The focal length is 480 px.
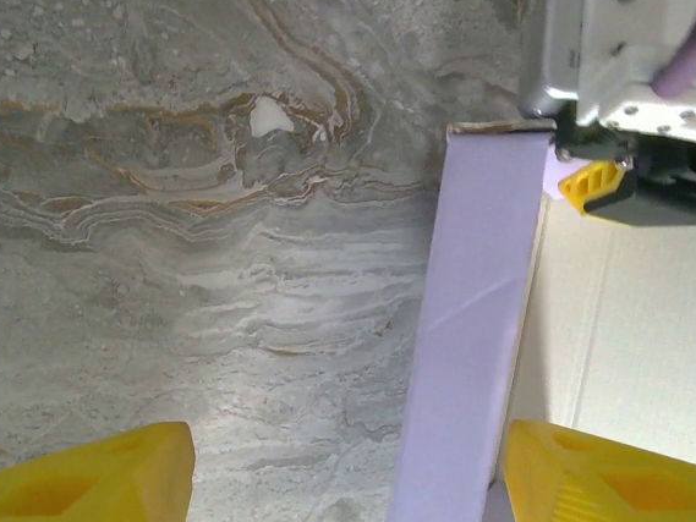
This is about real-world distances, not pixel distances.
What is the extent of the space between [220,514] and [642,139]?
0.799 feet

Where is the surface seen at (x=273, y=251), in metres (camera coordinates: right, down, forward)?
(-0.036, -0.005, 0.230)

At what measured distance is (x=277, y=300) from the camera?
23.3 cm

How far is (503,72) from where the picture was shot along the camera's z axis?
0.304m

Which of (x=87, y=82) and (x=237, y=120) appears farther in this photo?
(x=237, y=120)

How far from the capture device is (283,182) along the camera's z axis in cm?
23.0

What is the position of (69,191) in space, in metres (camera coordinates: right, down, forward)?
(-0.108, -0.027, 0.183)

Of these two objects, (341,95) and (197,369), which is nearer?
(197,369)

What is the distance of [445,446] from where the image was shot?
0.176m

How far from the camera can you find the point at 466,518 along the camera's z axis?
0.171m

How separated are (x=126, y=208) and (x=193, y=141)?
41mm

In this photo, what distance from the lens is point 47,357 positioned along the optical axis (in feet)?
0.600

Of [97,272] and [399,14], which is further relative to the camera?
[399,14]

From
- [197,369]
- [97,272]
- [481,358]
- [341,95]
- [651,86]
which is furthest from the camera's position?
[341,95]

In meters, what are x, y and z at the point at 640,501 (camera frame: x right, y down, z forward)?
(0.043, 0.035, 0.069)

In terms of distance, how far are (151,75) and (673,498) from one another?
211 millimetres

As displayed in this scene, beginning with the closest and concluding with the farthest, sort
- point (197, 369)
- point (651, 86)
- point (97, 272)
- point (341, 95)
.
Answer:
point (651, 86)
point (97, 272)
point (197, 369)
point (341, 95)

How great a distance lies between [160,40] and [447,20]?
0.163 m

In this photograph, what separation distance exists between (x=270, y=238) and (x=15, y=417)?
0.125 m

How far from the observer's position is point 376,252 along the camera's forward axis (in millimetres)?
262

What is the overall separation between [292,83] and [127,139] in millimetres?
81

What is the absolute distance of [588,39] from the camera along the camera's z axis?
0.143 metres

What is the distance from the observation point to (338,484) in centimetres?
26.0
